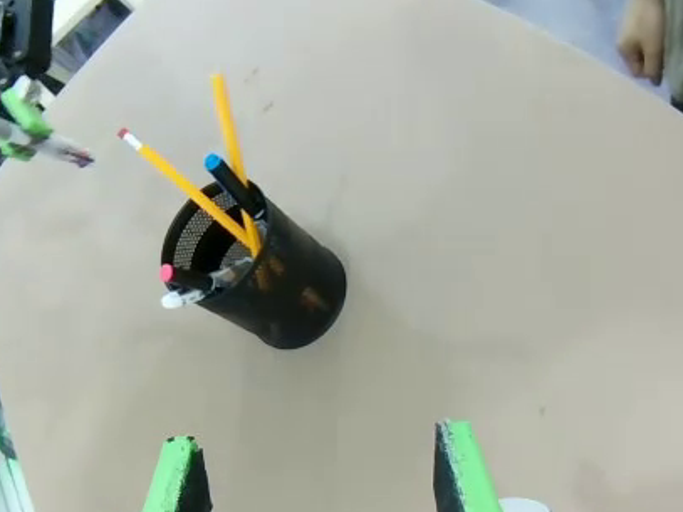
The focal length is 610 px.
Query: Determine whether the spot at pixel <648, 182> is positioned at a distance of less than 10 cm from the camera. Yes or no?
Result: No
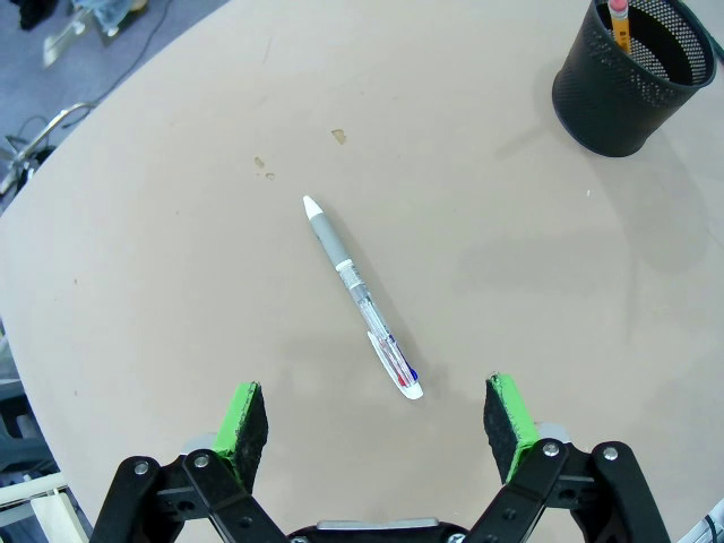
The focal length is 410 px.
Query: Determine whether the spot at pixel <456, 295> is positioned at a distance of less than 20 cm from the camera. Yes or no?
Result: No
